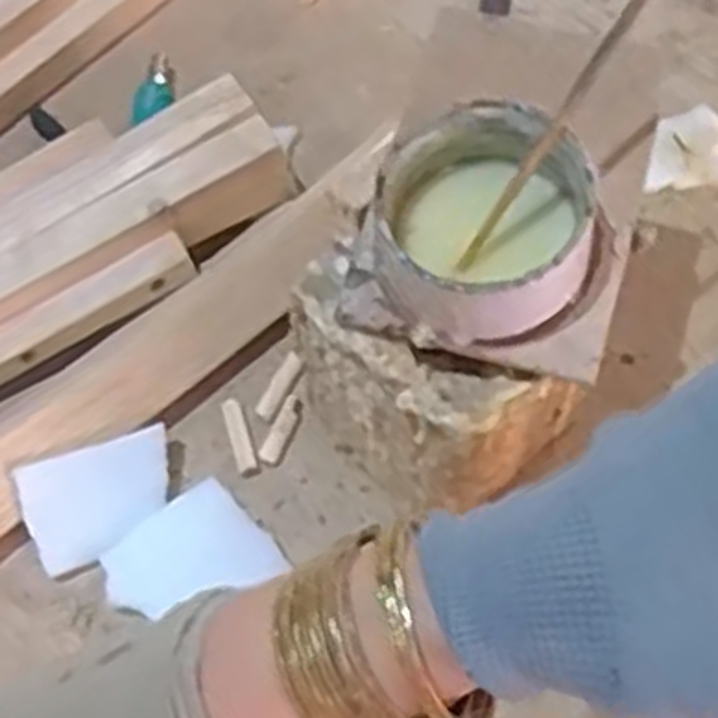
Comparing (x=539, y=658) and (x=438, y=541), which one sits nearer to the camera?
(x=539, y=658)

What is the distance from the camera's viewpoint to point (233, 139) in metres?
0.637

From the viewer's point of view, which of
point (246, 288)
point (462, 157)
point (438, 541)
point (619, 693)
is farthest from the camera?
point (246, 288)

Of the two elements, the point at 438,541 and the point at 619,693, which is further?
the point at 438,541

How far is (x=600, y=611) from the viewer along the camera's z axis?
23.8 cm

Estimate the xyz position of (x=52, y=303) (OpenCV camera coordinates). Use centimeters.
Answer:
(-16.4, -3.0, 62.0)

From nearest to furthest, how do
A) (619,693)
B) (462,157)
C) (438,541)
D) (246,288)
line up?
(619,693)
(438,541)
(462,157)
(246,288)

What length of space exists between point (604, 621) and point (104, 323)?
1.462 ft

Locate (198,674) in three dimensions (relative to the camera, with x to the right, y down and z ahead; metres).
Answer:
(-0.042, 0.082, 0.302)

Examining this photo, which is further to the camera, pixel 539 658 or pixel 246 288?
pixel 246 288

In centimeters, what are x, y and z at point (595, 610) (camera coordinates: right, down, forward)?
(4.8, 5.2, 23.9)

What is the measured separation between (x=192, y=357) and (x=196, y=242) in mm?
78

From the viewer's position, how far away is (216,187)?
635 mm

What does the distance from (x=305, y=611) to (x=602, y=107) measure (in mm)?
295

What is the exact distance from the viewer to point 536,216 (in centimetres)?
48.9

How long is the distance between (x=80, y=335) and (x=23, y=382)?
0.041 meters

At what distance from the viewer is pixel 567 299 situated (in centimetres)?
47.5

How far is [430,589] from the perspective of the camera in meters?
0.268

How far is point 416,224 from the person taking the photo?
19.04 inches

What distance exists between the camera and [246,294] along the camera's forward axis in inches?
24.27

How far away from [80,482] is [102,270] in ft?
0.385

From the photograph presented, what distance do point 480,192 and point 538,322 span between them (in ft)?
0.212

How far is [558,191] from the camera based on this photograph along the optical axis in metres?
0.489
